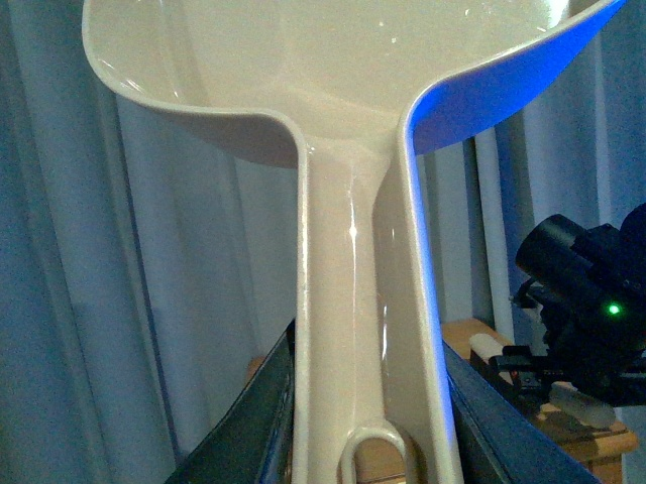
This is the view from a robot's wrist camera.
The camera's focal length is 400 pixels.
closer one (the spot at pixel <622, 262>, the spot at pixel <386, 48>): The spot at pixel <386, 48>
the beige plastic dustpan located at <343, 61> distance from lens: 19.4 centimetres
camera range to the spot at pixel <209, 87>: 20.1 centimetres
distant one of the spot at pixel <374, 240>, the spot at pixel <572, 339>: The spot at pixel <572, 339>
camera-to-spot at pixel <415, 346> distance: 7.5 centimetres
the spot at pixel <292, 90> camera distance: 19.7 centimetres
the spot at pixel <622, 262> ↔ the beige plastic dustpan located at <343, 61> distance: 28.0 centimetres
